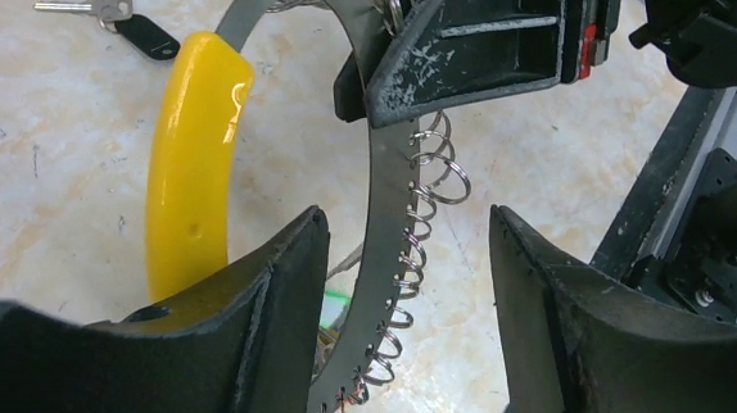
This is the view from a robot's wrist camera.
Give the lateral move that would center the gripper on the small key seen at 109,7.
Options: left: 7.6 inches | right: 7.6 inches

left: 7.6 inches

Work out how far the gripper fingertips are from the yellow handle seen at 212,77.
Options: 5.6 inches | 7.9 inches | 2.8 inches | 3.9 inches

2.8 inches

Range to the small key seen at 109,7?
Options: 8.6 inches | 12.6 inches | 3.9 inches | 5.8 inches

12.6 inches

